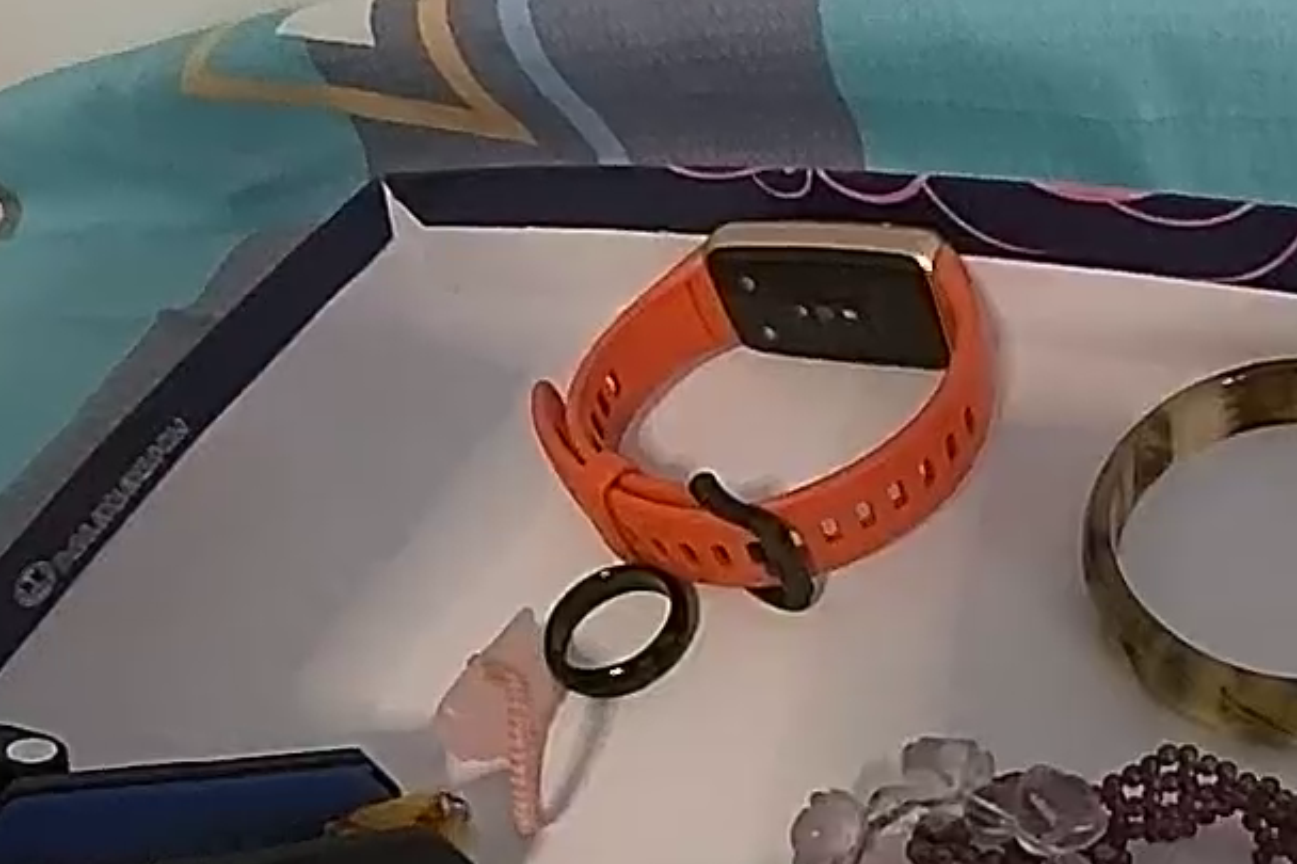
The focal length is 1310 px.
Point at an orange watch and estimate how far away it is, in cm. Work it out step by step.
Pixel: (862, 293)
Endpoints: (610, 547), (960, 261)
Size in pixels = √((960 − 610)² + (547 − 261)²) = 452 px
Physical size ≈ 6.6 cm
Depth = focal length × physical size / size in pixels = 1310 × 6.6 / 452 = 19.1 cm
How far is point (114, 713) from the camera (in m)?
0.20
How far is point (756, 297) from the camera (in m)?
0.21
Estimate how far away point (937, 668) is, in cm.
16.9
